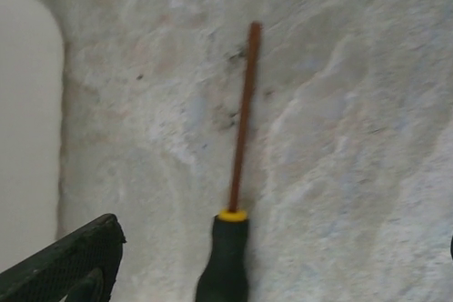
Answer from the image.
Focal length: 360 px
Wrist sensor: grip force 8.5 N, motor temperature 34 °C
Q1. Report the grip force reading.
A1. 8.5 N

Q2. Horizontal alignment with the screwdriver at (238,157) requires moving which way, left or right?
A2. Left.

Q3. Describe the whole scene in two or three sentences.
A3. A screwdriver with a dark handle, a yellow collar and a reddish-brown shaft lies on a mottled grey, stone-like surface. Part of a plain white object with a rounded corner shows at the left edge, and a dark gripper finger enters from the lower left. The picture is somewhat blurry.

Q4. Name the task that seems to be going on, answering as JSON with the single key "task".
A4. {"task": "reaching for a screwdriver, probably to pick it up"}

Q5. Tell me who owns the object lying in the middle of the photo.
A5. Can't tell from the photo.

